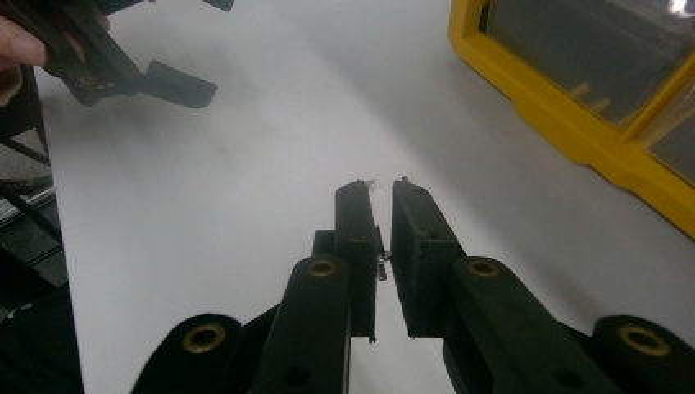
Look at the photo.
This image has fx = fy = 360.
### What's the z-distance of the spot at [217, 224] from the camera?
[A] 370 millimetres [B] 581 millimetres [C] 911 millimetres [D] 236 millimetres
[D]

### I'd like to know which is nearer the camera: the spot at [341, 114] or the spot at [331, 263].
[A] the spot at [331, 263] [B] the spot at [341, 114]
[A]

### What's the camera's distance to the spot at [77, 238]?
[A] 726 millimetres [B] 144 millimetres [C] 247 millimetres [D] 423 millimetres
[C]

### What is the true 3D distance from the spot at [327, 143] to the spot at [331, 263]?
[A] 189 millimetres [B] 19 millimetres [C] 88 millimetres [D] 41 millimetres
[A]

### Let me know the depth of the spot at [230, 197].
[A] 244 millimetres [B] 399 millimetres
[A]

